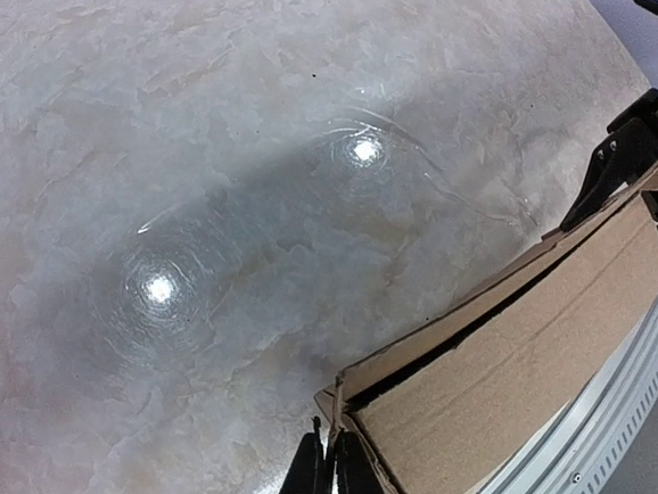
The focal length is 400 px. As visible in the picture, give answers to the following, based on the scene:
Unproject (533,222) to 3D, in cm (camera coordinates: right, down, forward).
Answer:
(17.5, -2.1, 31.4)

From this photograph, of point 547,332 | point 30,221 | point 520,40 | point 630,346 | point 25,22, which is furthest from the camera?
point 520,40

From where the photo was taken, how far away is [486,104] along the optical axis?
32.9 cm

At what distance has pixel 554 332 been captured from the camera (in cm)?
13.3

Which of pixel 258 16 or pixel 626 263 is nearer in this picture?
pixel 626 263

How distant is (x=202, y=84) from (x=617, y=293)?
0.283 meters

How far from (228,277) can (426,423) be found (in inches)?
6.29

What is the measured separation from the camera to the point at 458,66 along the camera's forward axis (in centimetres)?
33.0

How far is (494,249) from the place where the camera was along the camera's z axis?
29.7 centimetres

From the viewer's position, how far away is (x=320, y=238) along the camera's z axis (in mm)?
262

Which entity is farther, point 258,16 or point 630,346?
point 630,346

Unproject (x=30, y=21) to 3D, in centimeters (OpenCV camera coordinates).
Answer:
(-25.3, -19.2, 23.6)

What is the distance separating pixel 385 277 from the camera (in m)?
0.268

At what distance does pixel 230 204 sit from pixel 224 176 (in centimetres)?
1.9

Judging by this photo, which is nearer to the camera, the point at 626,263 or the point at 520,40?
the point at 626,263

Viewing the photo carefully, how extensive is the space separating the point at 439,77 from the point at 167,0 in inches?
9.50

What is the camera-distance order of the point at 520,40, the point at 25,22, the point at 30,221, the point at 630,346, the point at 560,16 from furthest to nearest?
the point at 560,16 → the point at 520,40 → the point at 630,346 → the point at 25,22 → the point at 30,221

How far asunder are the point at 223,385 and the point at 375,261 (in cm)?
12.7

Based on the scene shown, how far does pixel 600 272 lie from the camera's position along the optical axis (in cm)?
14.4

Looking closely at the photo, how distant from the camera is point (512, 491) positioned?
0.258 meters

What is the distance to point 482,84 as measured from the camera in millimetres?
333

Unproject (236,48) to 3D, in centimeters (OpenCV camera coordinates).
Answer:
(-7.0, -15.2, 27.6)

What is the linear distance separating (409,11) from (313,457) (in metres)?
0.377
